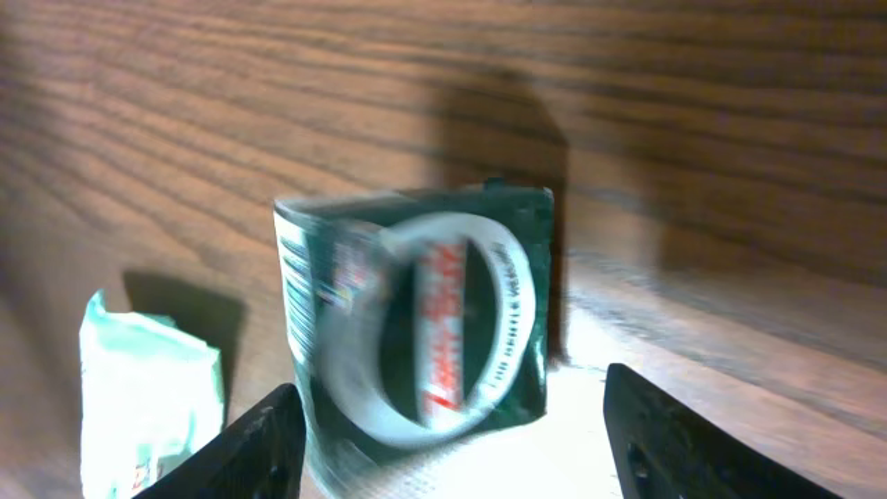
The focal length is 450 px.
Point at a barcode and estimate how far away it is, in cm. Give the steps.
Location: (291, 237)
Opposite edges: (289, 222), (305, 361)
Apparent size = sqrt((305 - 289)**2 + (361 - 222)**2) = 140 px
True size ~ 3.0 cm
Distance from the camera = focal length * true size / apparent size = 450 * 3.0 / 140 = 9.6 cm
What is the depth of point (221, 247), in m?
0.185
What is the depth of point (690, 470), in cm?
6.4
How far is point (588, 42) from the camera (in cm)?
11.3
